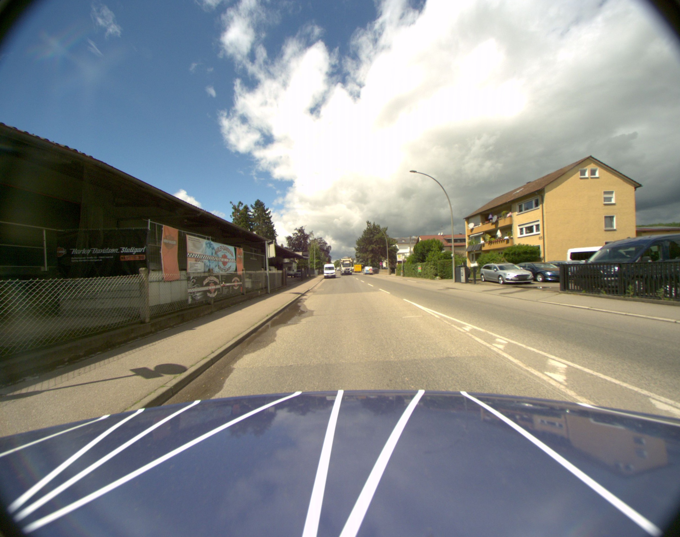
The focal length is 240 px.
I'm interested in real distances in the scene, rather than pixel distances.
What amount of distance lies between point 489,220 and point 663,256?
1056 inches

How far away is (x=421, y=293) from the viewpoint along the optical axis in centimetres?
1479

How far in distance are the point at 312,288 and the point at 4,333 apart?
17109 mm

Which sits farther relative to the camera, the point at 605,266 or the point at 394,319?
the point at 605,266

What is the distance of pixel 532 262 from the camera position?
25113 millimetres

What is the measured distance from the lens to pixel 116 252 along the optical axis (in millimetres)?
6812

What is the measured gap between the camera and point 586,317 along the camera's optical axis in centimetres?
740

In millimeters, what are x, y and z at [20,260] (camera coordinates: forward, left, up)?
(7494, 10078, 336)

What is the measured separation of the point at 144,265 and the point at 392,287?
1545 cm

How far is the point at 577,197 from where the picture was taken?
82.4 feet

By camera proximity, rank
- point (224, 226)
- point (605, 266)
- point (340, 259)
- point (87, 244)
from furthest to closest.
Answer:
1. point (340, 259)
2. point (224, 226)
3. point (605, 266)
4. point (87, 244)

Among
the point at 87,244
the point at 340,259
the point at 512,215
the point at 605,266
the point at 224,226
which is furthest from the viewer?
the point at 340,259

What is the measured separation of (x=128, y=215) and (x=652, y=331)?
18.7 metres

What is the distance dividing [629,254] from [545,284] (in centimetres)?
554

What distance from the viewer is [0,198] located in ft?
23.5

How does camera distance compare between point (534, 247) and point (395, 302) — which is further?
point (534, 247)

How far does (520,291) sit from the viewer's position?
13.5m

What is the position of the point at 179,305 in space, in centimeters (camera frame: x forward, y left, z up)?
(841, 568, -119)

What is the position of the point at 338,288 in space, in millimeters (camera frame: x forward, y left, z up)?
(20493, 293, -1487)

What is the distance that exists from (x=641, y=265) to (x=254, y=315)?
15.4 metres

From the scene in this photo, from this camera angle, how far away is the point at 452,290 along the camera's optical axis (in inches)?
644

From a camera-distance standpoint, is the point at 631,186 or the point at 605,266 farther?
the point at 631,186

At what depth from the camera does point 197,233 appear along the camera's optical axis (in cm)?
1655
